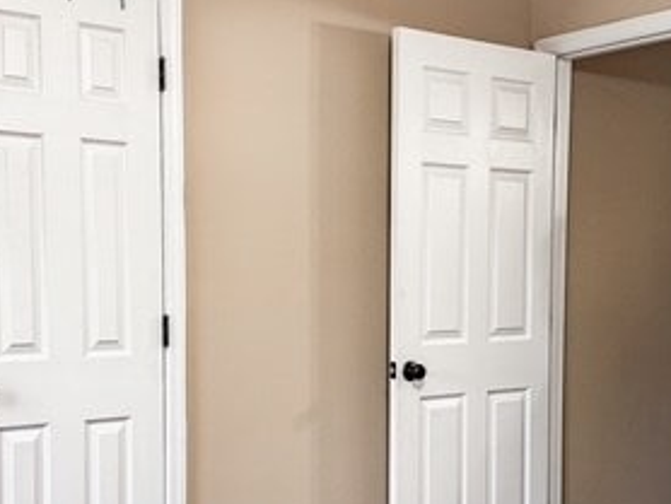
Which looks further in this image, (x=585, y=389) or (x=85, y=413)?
(x=585, y=389)

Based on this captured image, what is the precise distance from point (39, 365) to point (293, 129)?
111cm

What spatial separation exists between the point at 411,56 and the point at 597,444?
69.0 inches

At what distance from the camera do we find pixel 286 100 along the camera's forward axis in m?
3.24

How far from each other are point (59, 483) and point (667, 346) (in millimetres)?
2691

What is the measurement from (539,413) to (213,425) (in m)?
1.32

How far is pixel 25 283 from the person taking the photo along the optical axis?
8.91 ft

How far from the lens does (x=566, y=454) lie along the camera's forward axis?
390cm

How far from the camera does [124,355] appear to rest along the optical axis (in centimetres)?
287

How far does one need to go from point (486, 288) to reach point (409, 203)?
1.51 ft

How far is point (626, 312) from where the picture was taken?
4094 millimetres

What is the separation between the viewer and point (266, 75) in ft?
10.5

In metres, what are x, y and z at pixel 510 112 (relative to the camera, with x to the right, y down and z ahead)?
(0.62, -0.49, 3.63)

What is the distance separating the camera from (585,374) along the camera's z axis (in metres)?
3.96

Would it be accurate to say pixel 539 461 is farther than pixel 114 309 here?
Yes

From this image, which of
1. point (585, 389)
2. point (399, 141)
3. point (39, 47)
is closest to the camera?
point (39, 47)

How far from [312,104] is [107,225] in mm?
827

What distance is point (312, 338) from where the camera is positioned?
3.27m

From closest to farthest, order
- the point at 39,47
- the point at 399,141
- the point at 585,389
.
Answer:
the point at 39,47
the point at 399,141
the point at 585,389

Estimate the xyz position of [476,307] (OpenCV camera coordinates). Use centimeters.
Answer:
(50, 20, 353)

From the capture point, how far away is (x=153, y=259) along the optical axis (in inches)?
115

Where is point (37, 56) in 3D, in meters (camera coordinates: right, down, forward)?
(-0.80, -0.52, 2.76)

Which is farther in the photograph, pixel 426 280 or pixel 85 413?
pixel 426 280
